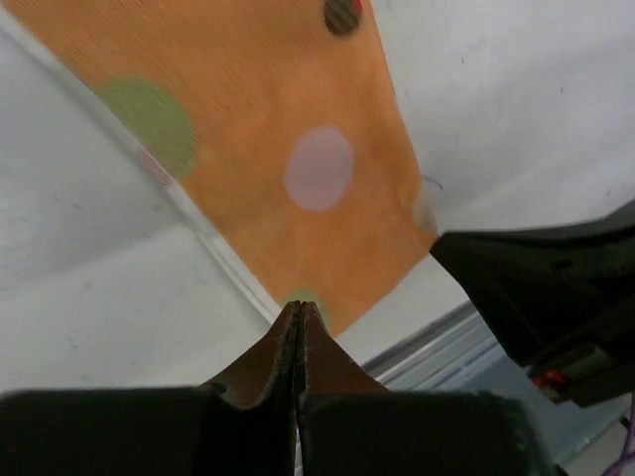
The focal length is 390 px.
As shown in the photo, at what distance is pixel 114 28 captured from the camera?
150 millimetres

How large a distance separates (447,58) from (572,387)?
191 millimetres

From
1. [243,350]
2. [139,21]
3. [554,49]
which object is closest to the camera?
[139,21]

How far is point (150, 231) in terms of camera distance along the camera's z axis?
191mm

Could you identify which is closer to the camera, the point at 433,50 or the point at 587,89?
the point at 433,50

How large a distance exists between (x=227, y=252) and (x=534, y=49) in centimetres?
24.8

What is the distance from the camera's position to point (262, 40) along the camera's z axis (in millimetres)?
175

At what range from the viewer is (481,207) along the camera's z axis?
12.15 inches

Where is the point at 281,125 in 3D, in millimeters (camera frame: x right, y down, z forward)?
(-22, -58, 195)

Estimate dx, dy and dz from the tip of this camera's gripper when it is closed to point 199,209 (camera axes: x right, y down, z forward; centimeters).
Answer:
(-5.5, -4.1, 5.0)

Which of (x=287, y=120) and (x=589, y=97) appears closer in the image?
(x=287, y=120)

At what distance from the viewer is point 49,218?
0.168 metres

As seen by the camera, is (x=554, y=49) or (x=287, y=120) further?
(x=554, y=49)

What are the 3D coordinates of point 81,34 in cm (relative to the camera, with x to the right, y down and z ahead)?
(-9.3, -8.0, 14.7)

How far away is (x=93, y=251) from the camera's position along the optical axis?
182mm

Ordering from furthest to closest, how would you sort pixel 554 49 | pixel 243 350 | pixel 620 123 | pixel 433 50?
pixel 620 123 → pixel 554 49 → pixel 243 350 → pixel 433 50

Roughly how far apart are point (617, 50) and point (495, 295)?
0.838 feet

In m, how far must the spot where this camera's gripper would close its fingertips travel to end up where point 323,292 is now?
0.108

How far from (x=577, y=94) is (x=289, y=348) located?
33.5 cm

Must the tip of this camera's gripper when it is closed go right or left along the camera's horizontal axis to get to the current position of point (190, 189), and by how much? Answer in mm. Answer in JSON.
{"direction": "left", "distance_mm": 58}

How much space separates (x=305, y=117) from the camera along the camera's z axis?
0.199 metres

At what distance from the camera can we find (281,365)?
85 millimetres

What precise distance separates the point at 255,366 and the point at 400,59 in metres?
0.196

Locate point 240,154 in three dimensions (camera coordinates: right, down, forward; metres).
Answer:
(-0.041, -0.043, 0.192)

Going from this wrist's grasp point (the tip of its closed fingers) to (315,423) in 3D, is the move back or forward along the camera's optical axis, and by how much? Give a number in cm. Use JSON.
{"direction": "back", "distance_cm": 11.6}

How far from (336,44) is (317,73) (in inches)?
0.71

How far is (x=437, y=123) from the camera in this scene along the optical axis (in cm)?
25.1
